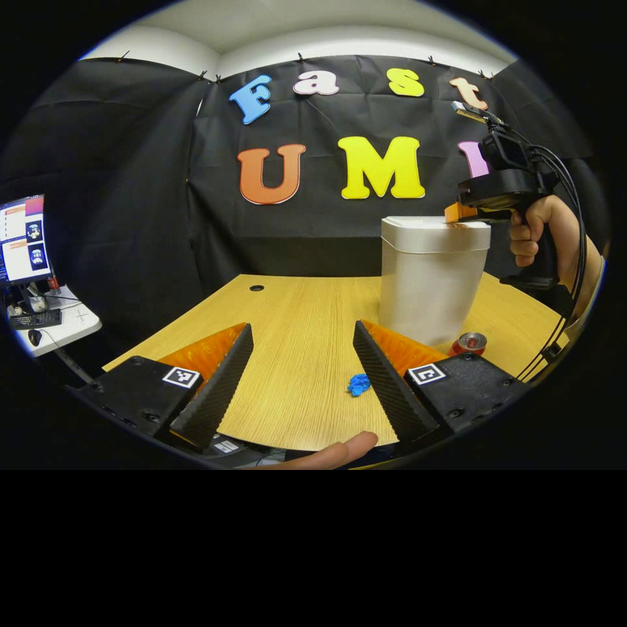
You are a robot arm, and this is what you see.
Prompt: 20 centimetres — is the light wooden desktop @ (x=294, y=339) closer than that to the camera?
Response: no

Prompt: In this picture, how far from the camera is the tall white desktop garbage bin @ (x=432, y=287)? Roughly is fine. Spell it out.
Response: twenty-nine centimetres

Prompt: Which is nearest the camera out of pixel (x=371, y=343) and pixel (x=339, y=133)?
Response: pixel (x=371, y=343)

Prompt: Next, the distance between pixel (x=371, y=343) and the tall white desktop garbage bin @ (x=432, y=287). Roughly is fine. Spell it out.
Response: twenty-five centimetres

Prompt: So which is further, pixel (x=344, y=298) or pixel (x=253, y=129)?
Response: pixel (x=253, y=129)

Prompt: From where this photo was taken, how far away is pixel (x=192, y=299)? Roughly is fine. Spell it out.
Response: eighty-one centimetres

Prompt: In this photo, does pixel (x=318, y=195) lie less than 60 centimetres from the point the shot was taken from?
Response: no

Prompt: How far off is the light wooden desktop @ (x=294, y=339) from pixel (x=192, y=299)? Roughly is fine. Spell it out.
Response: sixty-seven centimetres

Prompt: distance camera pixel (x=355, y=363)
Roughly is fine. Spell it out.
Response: thirty centimetres

